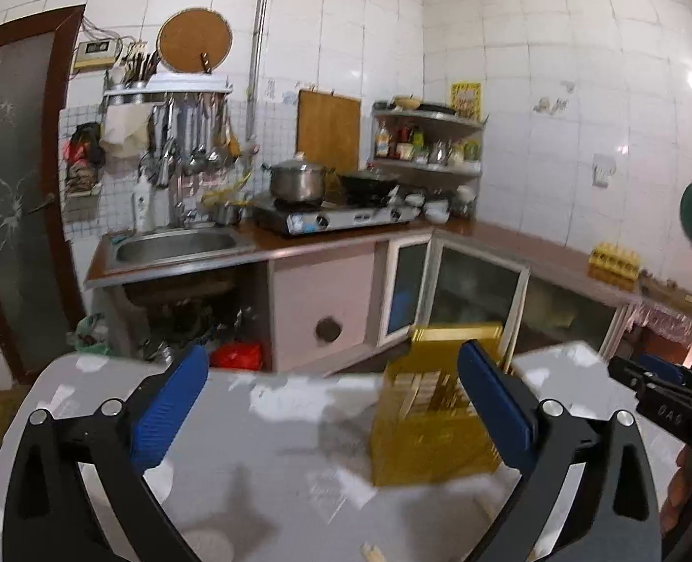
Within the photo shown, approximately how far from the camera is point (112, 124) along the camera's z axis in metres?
0.786

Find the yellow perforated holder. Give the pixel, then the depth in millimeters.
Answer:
(429, 418), 234 millimeters

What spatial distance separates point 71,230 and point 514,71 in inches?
102.28

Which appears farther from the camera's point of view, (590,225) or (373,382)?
(590,225)

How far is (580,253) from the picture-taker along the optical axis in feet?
4.319

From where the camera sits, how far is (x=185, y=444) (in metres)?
0.292

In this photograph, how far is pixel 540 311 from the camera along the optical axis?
118.9 cm

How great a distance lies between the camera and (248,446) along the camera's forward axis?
31.2 centimetres

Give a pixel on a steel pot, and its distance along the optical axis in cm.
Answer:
[299, 179], 118.0 cm

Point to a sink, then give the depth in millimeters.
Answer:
(173, 246), 986 millimeters

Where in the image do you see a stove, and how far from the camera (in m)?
[331,217], 1.187 m

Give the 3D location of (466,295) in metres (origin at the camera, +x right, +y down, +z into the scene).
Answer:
(0.624, 0.082, 1.498)

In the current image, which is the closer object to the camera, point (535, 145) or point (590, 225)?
point (590, 225)

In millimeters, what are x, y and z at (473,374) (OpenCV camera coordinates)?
(46, 34, 100)

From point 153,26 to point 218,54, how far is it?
378 millimetres

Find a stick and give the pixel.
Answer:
(380, 561)

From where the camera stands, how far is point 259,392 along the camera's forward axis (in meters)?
0.394

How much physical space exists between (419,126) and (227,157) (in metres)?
1.252

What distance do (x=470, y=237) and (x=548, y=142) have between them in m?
0.836

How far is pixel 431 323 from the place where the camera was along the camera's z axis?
1.704m

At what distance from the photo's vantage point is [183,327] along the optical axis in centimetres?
122.9

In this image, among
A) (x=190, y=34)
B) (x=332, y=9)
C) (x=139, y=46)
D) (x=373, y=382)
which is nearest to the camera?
(x=373, y=382)
